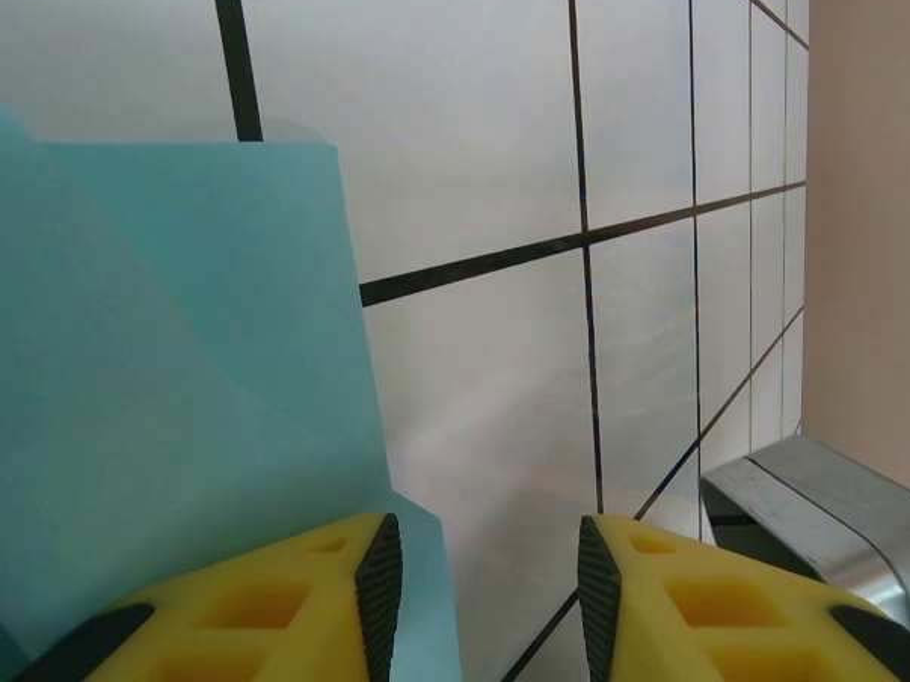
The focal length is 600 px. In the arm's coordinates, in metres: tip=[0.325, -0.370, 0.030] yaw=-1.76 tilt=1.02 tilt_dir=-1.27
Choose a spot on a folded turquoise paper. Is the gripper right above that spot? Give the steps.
Folded turquoise paper: at (165, 379)
Going straight down, the gripper lands at: (383, 510)
Offset right in the picture ≈ -0.039 m
Offset up in the picture ≈ 0.027 m
Picture right, in the arm's axes = (cos(yaw), sin(yaw)) = (cos(-1.76), sin(-1.76)) = (-0.188, -0.982)
Picture up, in the arm's axes = (-sin(yaw), cos(yaw)) = (0.982, -0.188)
Move = offset right × picture right + offset up × picture up = -0.039 × (-0.188, -0.982) + 0.027 × (0.982, -0.188) = (0.034, 0.033) m
Goal = tip + move = (0.325, -0.370) + (0.034, 0.033) = (0.359, -0.337) m
Distance to move = √(0.034² + 0.033²) = 0.047 m
Lined up (within 0.02 m)? 0.047 ≥ 0.02, so no
